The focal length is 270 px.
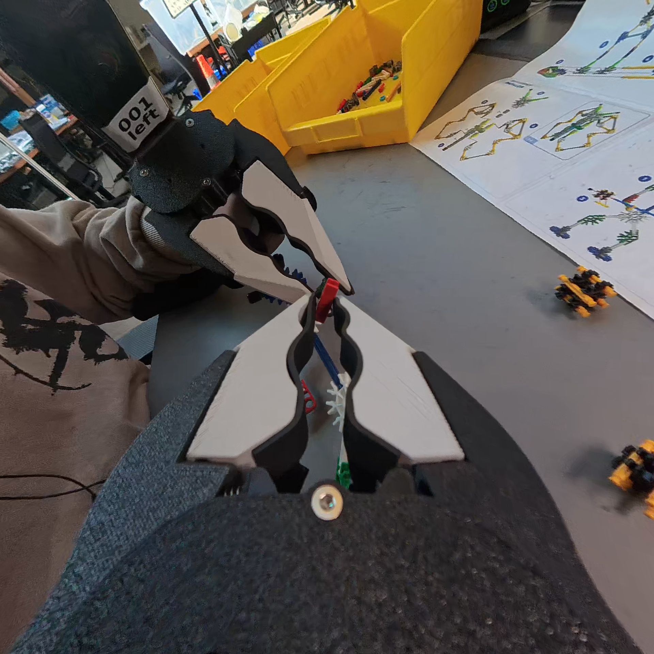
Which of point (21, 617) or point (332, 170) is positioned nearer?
point (21, 617)

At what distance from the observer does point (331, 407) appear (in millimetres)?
205

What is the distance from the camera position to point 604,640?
0.040 metres

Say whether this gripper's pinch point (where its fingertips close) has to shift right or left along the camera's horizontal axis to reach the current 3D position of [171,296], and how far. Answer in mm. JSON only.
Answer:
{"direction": "left", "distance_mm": 206}

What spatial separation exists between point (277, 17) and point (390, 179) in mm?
6928

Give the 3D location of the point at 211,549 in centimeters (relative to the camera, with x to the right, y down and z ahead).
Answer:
(-1.9, 3.7, 4.6)

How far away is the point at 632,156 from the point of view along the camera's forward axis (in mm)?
216

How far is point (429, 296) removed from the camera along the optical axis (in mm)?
225

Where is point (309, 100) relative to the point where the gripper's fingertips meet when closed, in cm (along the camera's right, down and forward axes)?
(-2.8, -34.8, 28.6)

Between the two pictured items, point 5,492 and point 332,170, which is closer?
point 5,492

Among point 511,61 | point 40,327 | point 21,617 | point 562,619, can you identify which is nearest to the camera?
point 562,619

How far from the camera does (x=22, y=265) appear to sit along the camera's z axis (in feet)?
0.959

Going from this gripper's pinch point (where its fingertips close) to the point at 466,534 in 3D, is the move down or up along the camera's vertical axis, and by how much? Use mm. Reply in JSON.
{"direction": "down", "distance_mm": 50}

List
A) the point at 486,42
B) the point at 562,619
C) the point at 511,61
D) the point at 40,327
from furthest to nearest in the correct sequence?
the point at 486,42 → the point at 511,61 → the point at 40,327 → the point at 562,619

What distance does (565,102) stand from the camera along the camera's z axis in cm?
27.5

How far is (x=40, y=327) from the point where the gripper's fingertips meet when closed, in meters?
0.275

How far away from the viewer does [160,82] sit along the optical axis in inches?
153.65

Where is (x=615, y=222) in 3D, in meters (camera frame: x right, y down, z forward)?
(0.206, -0.074, 0.196)

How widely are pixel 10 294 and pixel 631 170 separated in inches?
20.65

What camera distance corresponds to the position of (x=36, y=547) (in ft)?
0.580

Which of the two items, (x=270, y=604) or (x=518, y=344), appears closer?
(x=270, y=604)

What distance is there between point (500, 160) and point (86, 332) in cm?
44.9

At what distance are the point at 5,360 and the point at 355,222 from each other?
0.333 meters

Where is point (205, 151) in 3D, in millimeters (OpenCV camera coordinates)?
(-77, -111, 174)

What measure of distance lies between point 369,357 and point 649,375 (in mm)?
166

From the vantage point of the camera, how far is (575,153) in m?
0.240

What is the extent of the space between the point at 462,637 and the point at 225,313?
323mm
